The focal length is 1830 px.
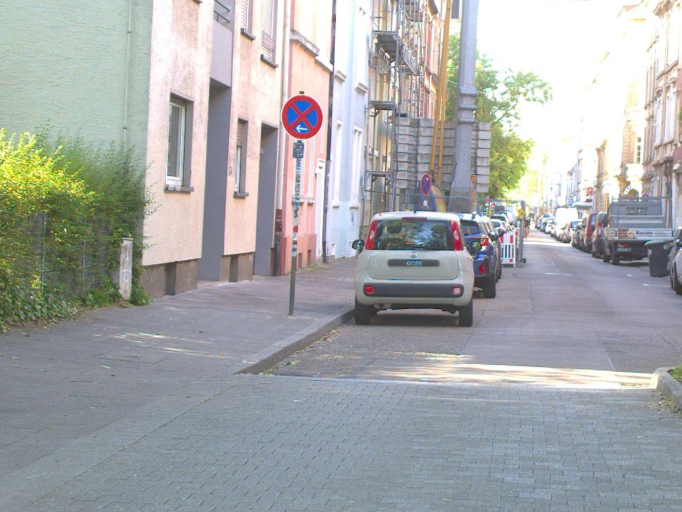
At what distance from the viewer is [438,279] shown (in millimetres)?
24268

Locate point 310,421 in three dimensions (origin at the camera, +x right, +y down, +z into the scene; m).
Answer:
(-0.19, 1.07, 11.88)

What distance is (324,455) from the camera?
10.3 m

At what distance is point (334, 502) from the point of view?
8.73 meters

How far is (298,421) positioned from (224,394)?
5.36 ft

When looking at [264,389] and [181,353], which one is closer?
[264,389]

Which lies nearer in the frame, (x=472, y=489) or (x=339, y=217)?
(x=472, y=489)

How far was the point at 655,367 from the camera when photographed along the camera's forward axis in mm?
18536

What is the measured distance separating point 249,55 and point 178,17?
644 cm

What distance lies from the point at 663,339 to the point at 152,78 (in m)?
7.30

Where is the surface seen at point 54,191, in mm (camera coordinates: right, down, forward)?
(-2942, -655, 18808)

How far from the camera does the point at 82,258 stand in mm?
20016

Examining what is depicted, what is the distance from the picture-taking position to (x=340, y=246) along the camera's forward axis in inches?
1792

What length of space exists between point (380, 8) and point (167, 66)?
28.8 metres

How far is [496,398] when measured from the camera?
1401 centimetres

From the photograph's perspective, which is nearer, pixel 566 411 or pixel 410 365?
pixel 566 411

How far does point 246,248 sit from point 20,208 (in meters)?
13.6

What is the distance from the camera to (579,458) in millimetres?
10433

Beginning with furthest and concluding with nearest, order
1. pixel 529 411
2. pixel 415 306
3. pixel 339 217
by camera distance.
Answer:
1. pixel 339 217
2. pixel 415 306
3. pixel 529 411

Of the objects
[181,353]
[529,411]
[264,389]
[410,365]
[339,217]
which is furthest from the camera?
[339,217]

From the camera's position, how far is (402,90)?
62.5m

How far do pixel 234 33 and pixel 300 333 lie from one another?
931 cm

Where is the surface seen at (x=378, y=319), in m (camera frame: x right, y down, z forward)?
(0.51, 0.86, 24.70)
